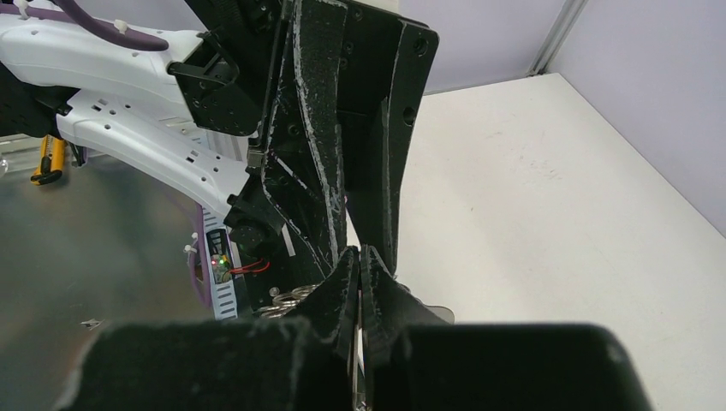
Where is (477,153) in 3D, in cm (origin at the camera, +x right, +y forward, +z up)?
(22.3, 72.3, 10.7)

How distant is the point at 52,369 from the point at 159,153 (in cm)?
30.3

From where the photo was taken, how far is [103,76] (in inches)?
12.65

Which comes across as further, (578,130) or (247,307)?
(578,130)

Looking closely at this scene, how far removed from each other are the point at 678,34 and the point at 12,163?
1169 millimetres

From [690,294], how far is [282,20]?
0.741m

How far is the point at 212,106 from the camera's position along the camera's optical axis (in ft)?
0.957

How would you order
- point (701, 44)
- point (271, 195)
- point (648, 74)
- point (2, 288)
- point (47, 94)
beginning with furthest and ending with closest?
point (648, 74) > point (701, 44) > point (2, 288) > point (47, 94) > point (271, 195)

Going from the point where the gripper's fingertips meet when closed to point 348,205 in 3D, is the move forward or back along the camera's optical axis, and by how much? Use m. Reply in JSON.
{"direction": "forward", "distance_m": 0.059}

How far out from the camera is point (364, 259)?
125 millimetres

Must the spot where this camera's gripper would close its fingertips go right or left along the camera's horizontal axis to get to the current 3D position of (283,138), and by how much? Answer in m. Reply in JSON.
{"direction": "left", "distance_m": 0.039}

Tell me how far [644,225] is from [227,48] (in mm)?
741

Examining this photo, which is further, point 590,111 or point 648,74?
point 590,111

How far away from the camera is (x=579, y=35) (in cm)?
83.0

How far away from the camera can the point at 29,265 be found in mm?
516

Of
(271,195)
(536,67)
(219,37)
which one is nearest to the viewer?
(271,195)

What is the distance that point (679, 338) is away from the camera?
0.548 m

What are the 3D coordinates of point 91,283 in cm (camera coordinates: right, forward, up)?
(-38.0, 50.9, -10.5)

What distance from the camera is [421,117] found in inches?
30.10

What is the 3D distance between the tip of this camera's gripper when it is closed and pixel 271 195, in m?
0.068

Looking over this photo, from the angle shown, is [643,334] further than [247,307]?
Yes

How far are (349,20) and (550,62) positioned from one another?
36.49 inches

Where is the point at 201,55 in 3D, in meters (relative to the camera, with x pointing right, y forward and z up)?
(-0.126, 0.284, 0.119)

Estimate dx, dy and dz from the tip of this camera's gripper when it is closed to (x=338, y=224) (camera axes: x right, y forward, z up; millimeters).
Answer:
(-9, 9, 11)

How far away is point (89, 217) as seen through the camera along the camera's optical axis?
1.860 ft

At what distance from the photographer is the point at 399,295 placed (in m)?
0.093
